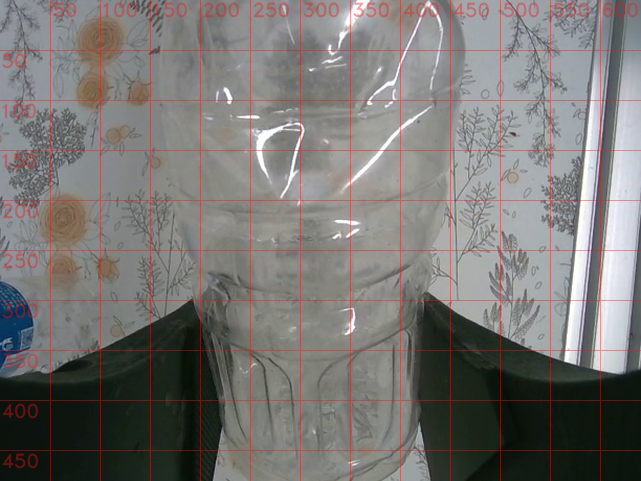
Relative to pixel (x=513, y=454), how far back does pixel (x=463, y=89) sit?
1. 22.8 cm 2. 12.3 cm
1
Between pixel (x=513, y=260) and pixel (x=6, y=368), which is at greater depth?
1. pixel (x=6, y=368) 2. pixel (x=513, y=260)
2
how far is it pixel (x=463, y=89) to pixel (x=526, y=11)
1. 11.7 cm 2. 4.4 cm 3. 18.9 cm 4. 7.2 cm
4
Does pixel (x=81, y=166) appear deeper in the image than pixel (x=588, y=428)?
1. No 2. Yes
2
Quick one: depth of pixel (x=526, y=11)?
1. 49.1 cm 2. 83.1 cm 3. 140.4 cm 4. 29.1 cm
4
